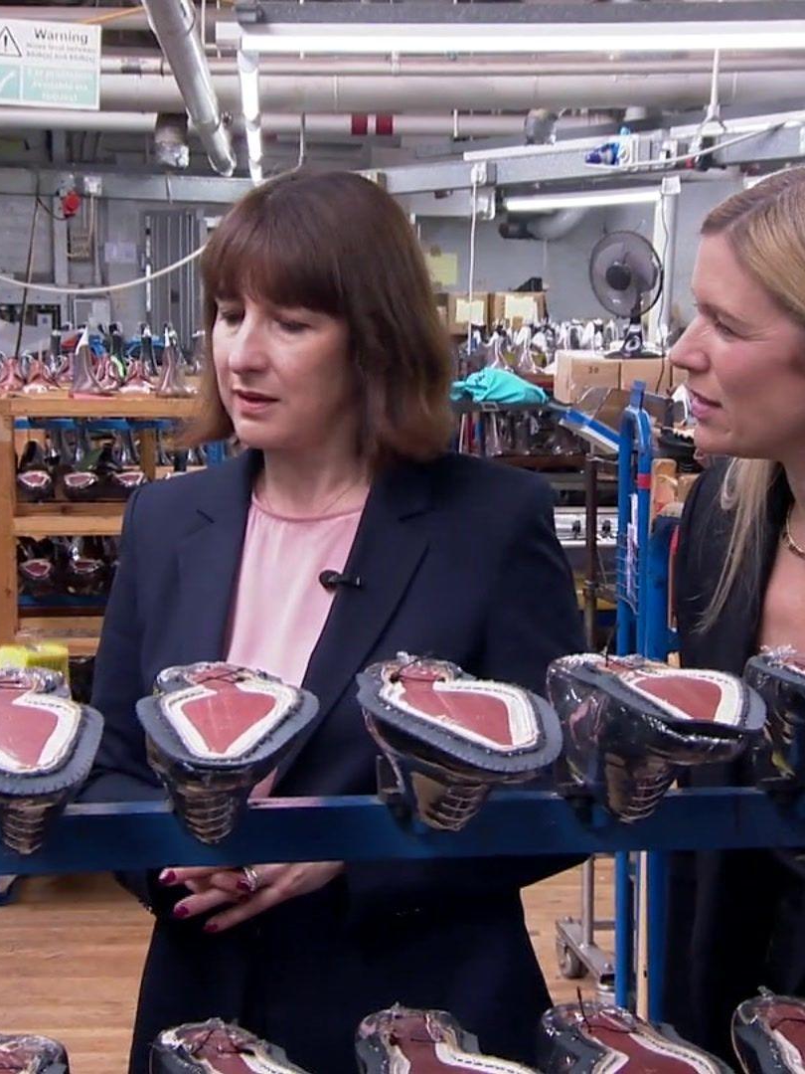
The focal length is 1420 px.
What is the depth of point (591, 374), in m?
5.594
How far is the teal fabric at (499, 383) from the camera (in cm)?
500.8
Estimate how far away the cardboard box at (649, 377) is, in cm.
567.6
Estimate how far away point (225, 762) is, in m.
1.021
